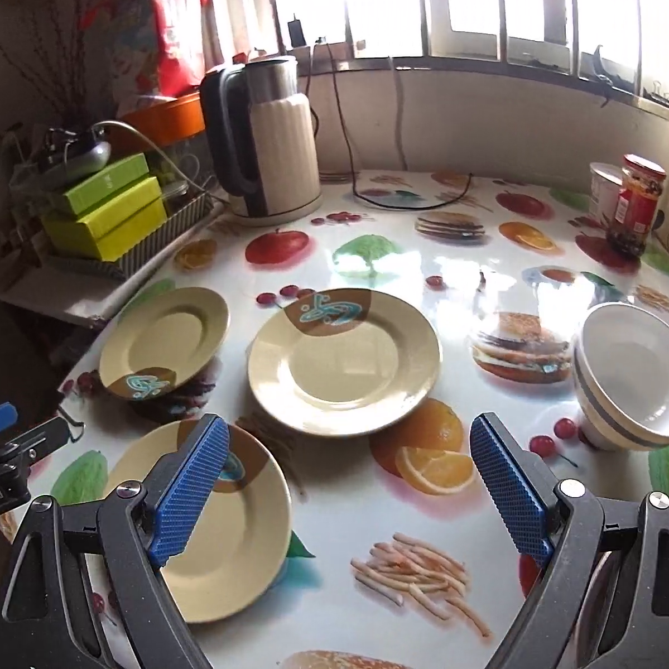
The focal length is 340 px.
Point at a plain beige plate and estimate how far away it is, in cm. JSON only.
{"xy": [342, 362], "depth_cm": 26.7}
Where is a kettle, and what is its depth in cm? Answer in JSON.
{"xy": [259, 128], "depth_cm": 38.0}
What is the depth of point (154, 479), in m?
0.072
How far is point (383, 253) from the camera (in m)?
0.388
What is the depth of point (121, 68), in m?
0.411
